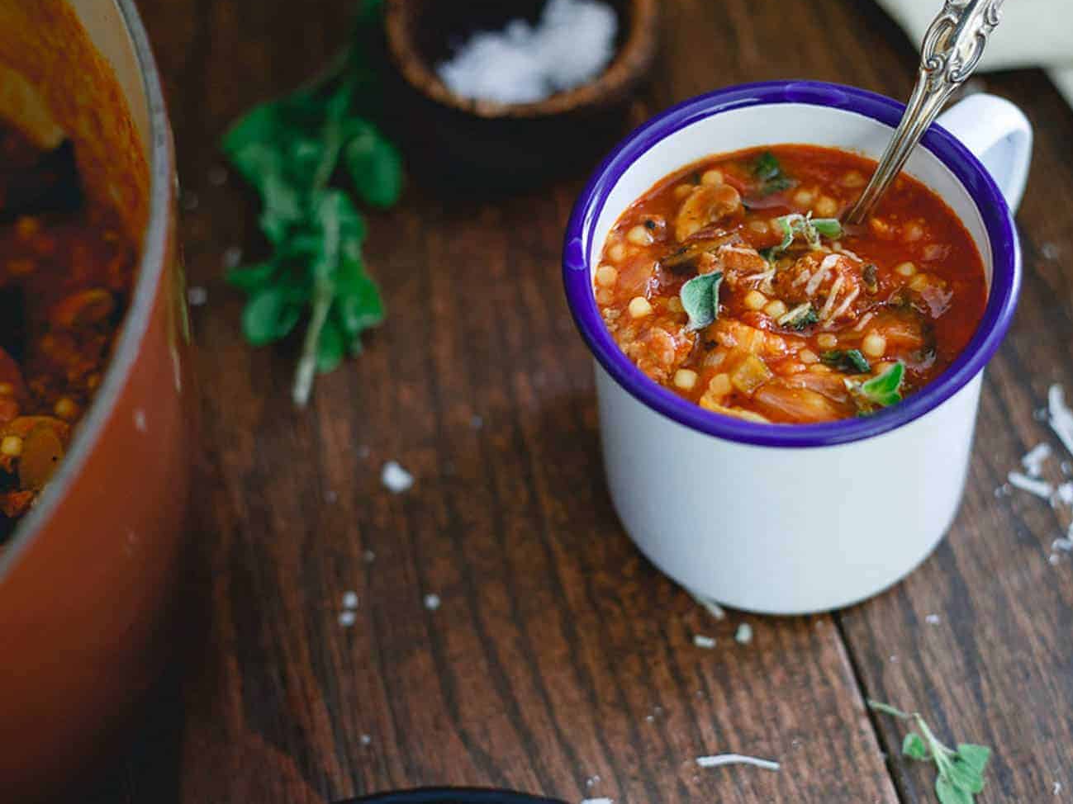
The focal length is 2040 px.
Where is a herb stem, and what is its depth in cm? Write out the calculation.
Location: (328, 251)
Opposite edges: (304, 404), (347, 82)
Size in pixels = √((347 - 304)² + (404 - 82)²) = 325 px
Actual size ≈ 7.4 cm
Depth = focal length · actual size / size in pixels = 2040 · 7.4 / 325 = 46.4 cm
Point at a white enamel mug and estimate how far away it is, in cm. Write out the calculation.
Location: (799, 473)
Opposite edges: (747, 607), (858, 92)
Size in pixels = √((858 - 747)² + (607 - 92)²) = 527 px
Actual size ≈ 10.2 cm
Depth = focal length · actual size / size in pixels = 2040 · 10.2 / 527 = 39.5 cm
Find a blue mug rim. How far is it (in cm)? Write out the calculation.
Location: (792, 432)
Opposite edges: (566, 253), (1018, 273)
Size in pixels = √((1018 - 566)² + (273 - 253)²) = 452 px
Actual size ≈ 8.4 cm
Depth = focal length · actual size / size in pixels = 2040 · 8.4 / 452 = 37.9 cm
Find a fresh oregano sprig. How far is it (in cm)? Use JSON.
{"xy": [314, 205], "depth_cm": 47.7}
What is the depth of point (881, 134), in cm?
40.3
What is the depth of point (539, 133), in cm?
47.0
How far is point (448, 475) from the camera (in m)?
0.448
